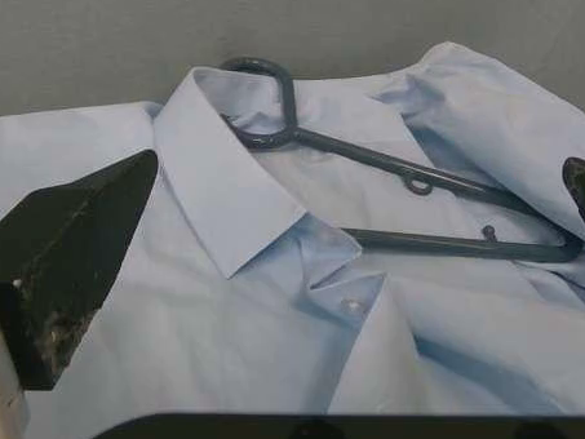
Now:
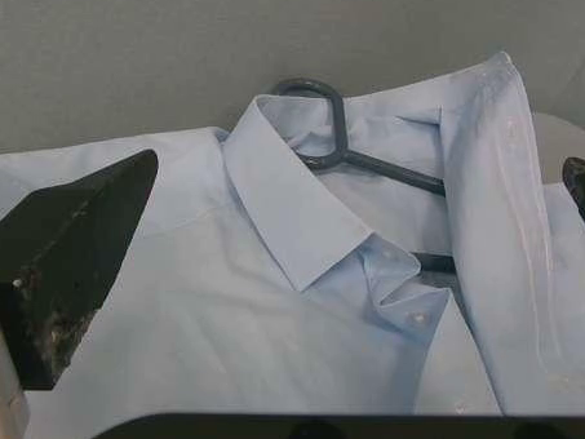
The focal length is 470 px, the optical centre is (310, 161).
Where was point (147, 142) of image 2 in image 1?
[72, 117]
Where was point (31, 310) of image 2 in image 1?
on the gripper
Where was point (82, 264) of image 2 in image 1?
on the gripper
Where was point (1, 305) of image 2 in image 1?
on the gripper
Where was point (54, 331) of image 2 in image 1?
on the gripper
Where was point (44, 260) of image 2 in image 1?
on the gripper
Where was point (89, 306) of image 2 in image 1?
on the gripper
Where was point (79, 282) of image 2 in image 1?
on the gripper
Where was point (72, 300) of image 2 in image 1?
on the gripper
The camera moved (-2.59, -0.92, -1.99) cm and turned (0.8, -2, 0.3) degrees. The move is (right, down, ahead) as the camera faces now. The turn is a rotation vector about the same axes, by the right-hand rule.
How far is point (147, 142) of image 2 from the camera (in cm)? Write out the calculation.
Same point in image 1: (72, 117)
Lens distortion: small
Without the rotation = (72, 117) rotated by (-0.8, 2, -0.3) degrees = (92, 125)
Disparity in x = 92 - 147 = -55 px
Pixels from centre = 92 - 310 = -218 px
Depth = (focal length * move right - pixels from centre * move ahead) / disparity = (470 * (-2.59) - (-218) * (-1.99)) / (-55) = (-1217.3 - 433.82) / (-55) = -1651.12 / (-55) = 30.0 cm
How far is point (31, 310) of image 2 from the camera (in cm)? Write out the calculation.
Same point in image 1: it moves with the camera, so can't triangulate
Depth by eye: about 10.0 cm
